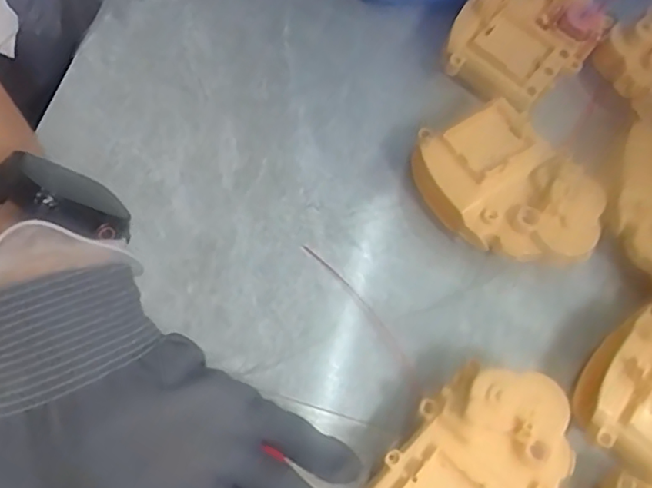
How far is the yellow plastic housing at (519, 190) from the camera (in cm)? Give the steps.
Edge pixels: (423, 128), (571, 262)
Real size ≈ 11.0 cm
Apparent size = √((571 - 423)² + (262 - 128)²) = 200 px
Focal length ≈ 570 px
Distance from the camera = focal length × real size / apparent size = 570 × 11.0 / 200 = 31.4 cm
